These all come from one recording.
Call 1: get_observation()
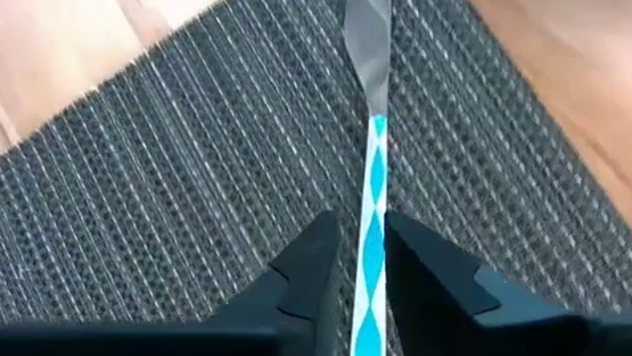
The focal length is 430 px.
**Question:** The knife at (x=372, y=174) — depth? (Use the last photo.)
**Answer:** 6.7 in or so.

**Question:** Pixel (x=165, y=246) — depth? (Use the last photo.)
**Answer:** About 7.5 in from the camera.

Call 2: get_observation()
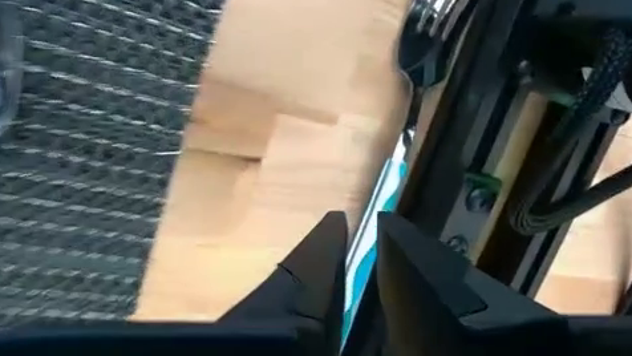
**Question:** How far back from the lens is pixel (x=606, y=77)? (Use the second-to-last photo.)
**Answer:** Pixel (x=606, y=77) sits about 6.1 in away.

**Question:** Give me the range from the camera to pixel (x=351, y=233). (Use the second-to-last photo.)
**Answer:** About 6.8 in from the camera.

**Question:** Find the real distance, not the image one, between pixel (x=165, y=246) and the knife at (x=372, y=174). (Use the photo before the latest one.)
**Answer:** Roughly 3.7 in in a straight line.

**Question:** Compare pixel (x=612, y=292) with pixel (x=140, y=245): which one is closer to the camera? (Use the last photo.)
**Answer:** Pretty sure it's pixel (x=140, y=245).

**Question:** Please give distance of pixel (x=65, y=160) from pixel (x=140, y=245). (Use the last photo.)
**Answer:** 1.3 in or so.

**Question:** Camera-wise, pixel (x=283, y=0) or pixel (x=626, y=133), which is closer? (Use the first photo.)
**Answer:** Pixel (x=626, y=133) is closer.

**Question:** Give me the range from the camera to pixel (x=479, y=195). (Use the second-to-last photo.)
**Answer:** The camera is 6.4 in from pixel (x=479, y=195).

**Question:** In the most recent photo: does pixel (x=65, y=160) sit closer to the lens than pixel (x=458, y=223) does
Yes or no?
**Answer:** Yes

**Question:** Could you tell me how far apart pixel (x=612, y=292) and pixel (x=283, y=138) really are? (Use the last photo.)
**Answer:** Roughly 9.5 in in a straight line.

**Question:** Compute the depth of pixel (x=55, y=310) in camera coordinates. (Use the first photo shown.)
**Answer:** I'd estimate 7.9 in.

